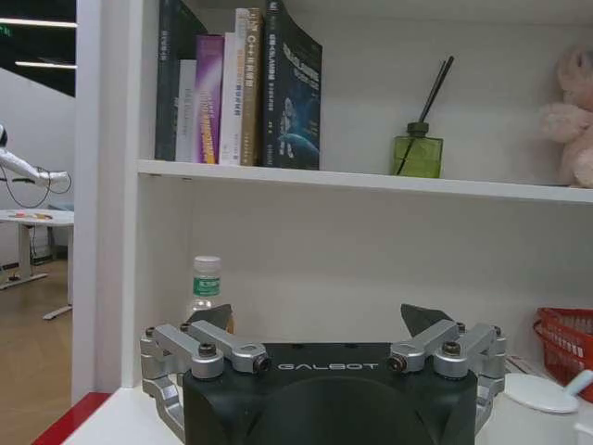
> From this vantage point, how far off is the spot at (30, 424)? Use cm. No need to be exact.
It's roughly 151 cm from the lens.
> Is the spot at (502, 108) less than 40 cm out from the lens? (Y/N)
N
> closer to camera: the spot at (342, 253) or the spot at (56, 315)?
The spot at (342, 253), by the look of it.
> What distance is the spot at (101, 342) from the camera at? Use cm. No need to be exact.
Approximately 79 cm.
